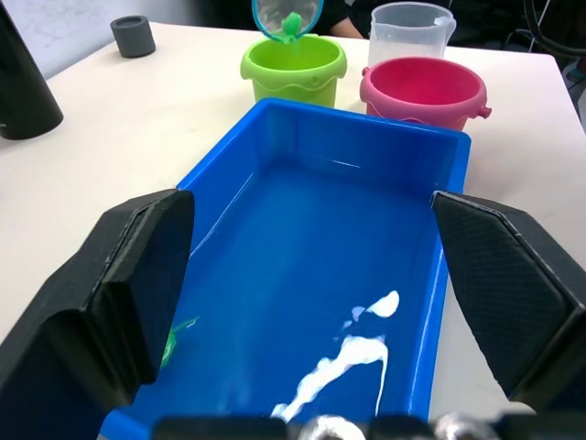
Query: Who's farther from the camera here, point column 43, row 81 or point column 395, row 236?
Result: point column 43, row 81
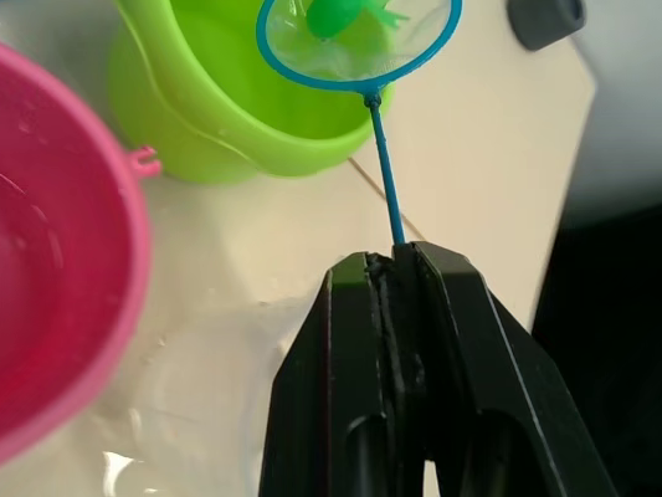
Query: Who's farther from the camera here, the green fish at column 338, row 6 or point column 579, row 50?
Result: point column 579, row 50
